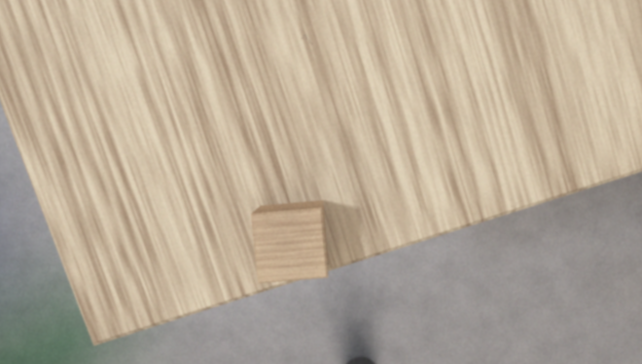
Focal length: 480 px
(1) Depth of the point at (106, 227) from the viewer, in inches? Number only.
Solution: 9.0
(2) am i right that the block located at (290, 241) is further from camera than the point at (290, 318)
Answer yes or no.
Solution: No.
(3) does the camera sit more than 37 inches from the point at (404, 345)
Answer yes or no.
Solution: Yes.
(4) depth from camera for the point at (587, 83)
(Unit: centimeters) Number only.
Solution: 22.0
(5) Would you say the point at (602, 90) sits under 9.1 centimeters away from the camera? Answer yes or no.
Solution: No.
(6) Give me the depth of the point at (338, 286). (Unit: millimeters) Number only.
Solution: 1190
